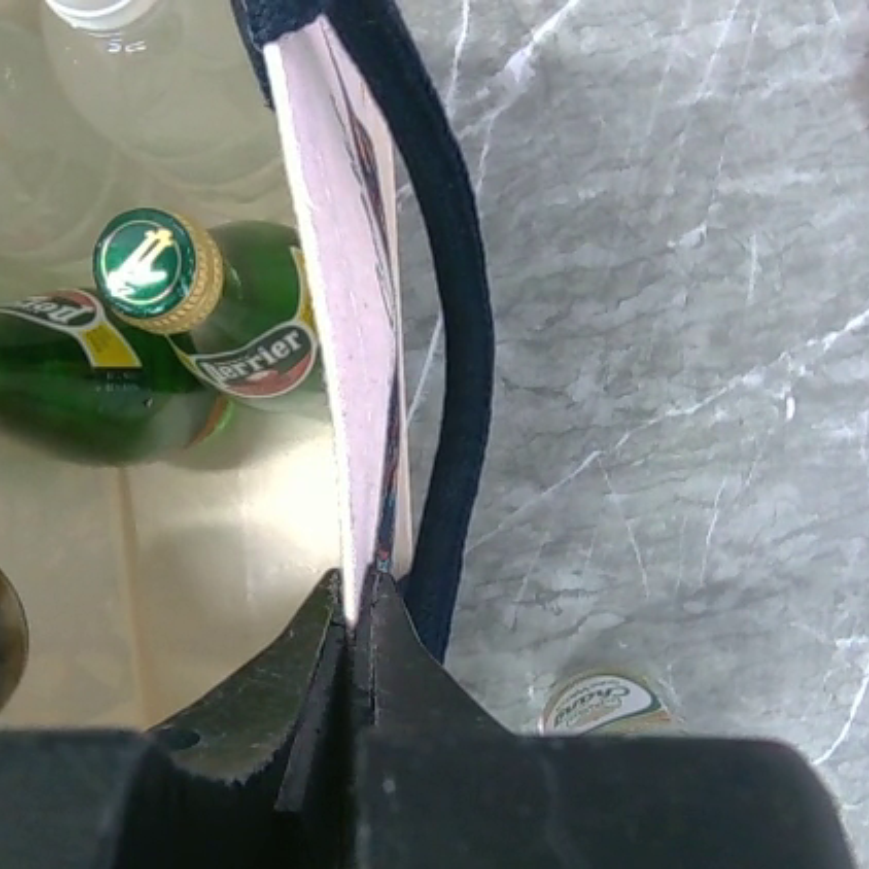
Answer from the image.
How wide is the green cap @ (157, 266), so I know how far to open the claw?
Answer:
That'd be about 1.1 in.
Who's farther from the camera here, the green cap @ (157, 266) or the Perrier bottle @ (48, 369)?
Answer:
Probably the Perrier bottle.
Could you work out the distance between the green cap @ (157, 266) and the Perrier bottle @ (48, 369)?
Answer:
About 3.1 in.
